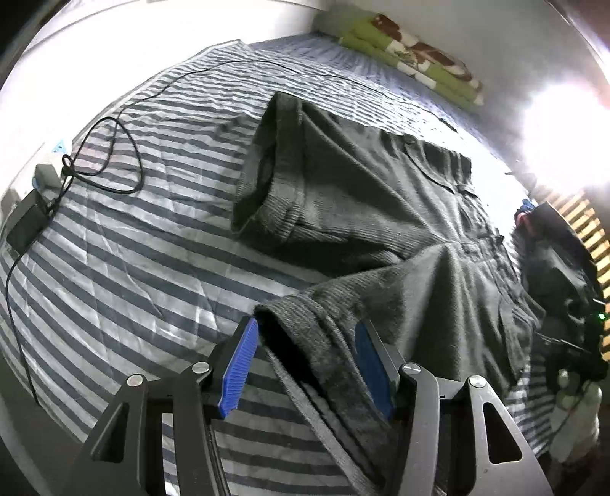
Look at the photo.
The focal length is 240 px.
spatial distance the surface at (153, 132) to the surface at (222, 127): 10.8 cm
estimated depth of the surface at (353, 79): 53.3 cm
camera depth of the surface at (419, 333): 19.0 cm
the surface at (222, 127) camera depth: 28.4 cm
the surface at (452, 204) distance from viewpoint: 30.8 cm
